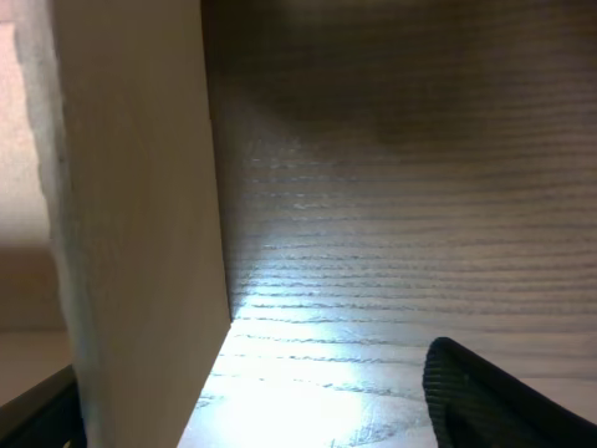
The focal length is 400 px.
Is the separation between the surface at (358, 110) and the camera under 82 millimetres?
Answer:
no
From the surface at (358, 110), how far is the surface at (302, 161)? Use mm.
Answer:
Looks like 29 millimetres.
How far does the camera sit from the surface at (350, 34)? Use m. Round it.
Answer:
I'd estimate 0.15 metres.
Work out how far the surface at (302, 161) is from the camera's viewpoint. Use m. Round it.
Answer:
About 0.16 metres from the camera.
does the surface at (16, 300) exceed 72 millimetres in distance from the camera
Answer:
yes
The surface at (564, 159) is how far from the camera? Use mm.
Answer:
Maybe 156 millimetres.
